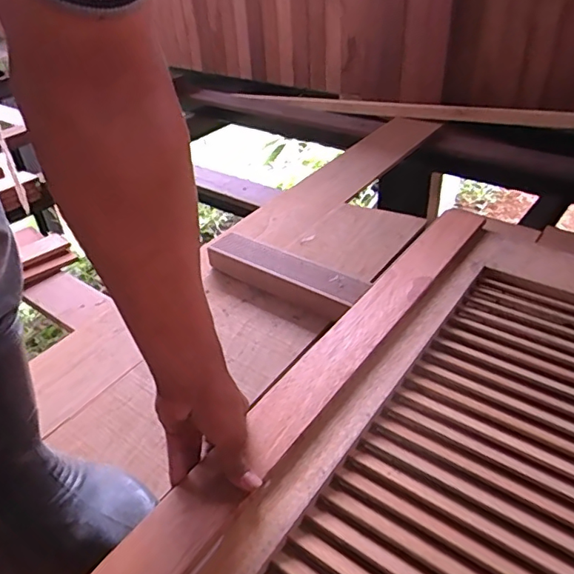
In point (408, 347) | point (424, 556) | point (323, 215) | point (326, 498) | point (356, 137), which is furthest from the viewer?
point (356, 137)

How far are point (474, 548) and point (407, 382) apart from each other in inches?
7.61

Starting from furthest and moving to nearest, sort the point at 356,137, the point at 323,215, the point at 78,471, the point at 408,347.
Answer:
the point at 356,137 → the point at 323,215 → the point at 408,347 → the point at 78,471

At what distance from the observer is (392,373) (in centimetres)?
61.9

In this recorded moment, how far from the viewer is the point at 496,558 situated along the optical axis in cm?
45.4

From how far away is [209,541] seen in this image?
0.456 m

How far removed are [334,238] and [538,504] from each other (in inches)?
25.38

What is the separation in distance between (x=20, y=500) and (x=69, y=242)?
0.683 m

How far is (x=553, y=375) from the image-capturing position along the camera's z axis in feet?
2.020

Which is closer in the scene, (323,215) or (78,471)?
(78,471)

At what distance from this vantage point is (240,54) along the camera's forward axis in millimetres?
2009

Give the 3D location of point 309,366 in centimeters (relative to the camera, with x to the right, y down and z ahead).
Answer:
(2.7, 9.3, 61.0)

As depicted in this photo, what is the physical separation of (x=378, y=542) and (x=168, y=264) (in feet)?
1.032

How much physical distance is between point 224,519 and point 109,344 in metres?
0.444

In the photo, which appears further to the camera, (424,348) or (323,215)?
(323,215)

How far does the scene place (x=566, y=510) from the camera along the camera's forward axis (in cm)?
48.3

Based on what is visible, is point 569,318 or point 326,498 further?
point 569,318

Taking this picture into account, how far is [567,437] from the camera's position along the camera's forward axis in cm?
54.9

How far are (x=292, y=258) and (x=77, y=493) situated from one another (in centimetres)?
49.6

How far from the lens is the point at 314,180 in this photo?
124.6cm

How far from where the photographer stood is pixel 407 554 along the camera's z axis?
459 millimetres

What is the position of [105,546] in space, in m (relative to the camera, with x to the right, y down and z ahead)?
(-0.180, 0.258, 0.525)

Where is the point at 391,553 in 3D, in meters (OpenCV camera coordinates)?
(0.091, 0.232, 0.461)
